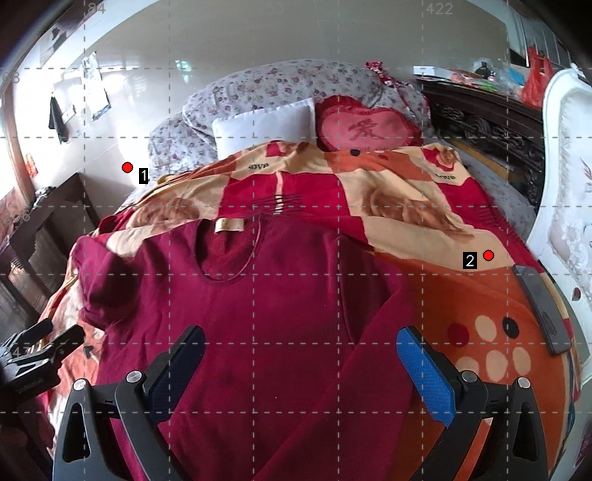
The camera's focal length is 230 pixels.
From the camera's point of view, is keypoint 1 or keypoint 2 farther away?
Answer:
keypoint 1
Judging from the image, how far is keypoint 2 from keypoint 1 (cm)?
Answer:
182.7 centimeters
